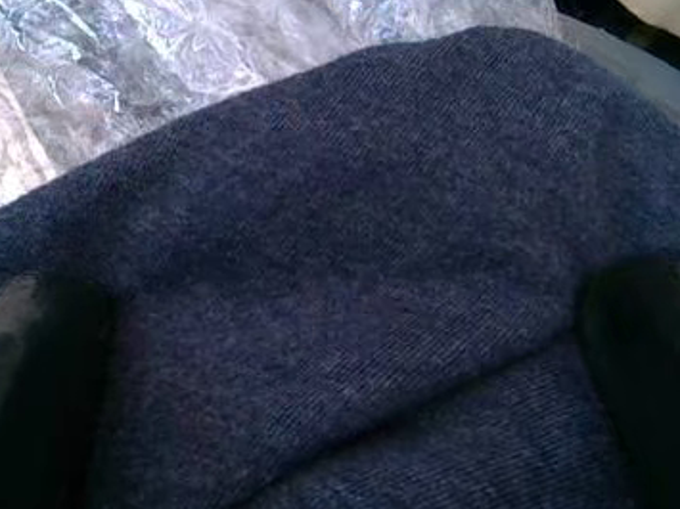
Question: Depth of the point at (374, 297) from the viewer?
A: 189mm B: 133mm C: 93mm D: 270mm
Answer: C

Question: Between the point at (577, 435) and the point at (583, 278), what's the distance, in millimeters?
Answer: 19mm.

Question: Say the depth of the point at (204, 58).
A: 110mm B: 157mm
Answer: A

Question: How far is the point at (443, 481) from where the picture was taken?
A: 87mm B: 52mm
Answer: A

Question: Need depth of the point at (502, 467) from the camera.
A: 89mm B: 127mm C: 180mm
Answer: A

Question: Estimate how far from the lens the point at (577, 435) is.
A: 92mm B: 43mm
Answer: A

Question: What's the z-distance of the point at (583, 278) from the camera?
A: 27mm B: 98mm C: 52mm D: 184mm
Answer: B

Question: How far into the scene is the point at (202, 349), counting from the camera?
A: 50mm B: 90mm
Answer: B

